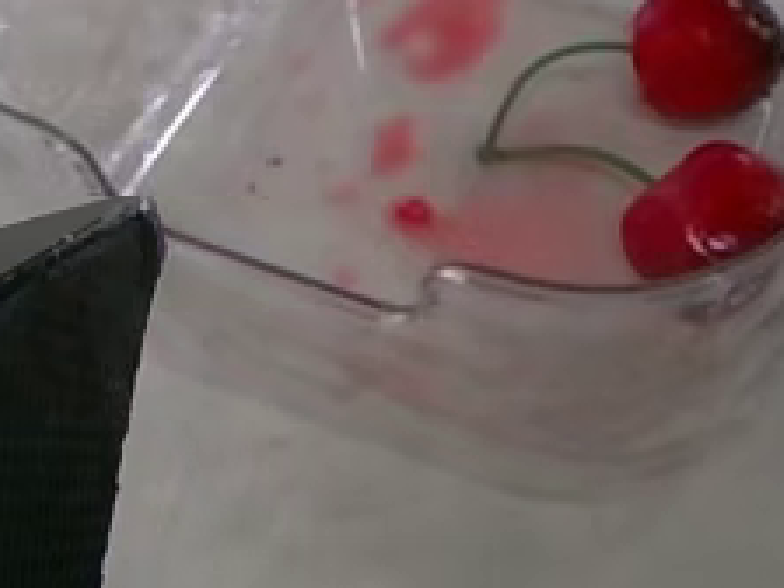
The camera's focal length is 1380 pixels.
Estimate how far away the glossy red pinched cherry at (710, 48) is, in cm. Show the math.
Physical size: about 3.0 cm
Edges: (633, 64), (781, 34)
Size in pixels = sqrt((781 - 633)^2 + (64 - 34)^2) = 151 px
Depth = focal length * physical size / size in pixels = 1380 * 3.0 / 151 = 27.4 cm
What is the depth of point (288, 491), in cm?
22.7
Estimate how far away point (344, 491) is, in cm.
22.7
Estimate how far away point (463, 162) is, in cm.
27.1
